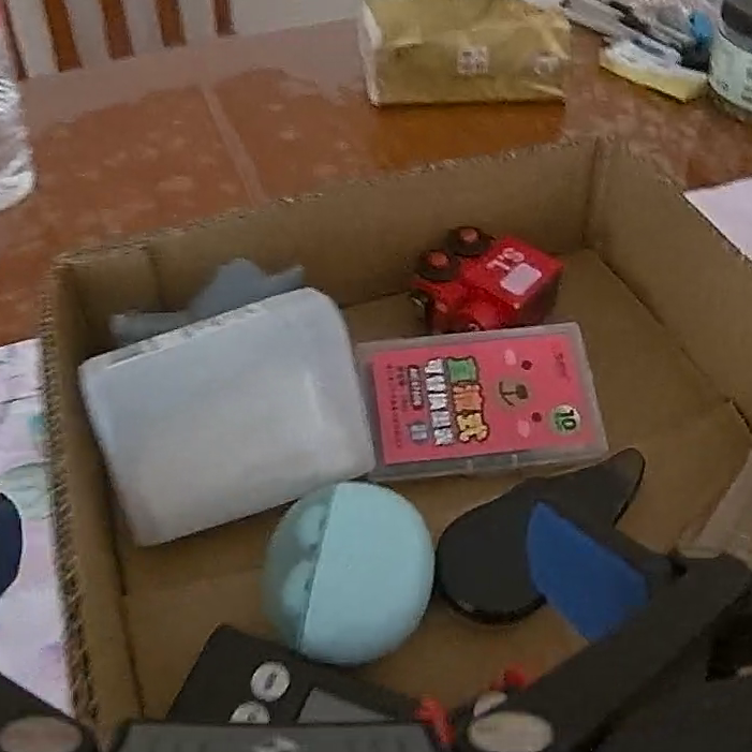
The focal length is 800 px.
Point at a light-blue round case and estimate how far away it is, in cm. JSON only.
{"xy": [350, 575], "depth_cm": 22.2}
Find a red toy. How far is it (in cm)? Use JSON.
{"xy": [489, 280], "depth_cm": 30.8}
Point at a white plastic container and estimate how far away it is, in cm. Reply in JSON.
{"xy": [221, 419], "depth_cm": 24.5}
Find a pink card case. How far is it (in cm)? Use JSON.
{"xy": [484, 398], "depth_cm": 27.8}
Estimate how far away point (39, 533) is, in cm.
28.5
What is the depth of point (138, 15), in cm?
113.2
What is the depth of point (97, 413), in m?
0.237
